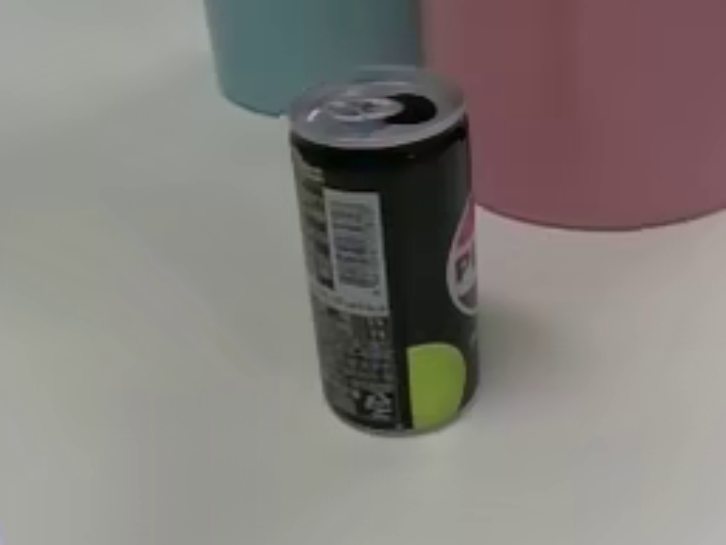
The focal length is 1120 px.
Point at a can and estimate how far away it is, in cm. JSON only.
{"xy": [385, 182], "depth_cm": 30.4}
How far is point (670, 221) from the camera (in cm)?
44.7
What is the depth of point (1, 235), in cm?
47.7
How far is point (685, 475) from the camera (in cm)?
32.5
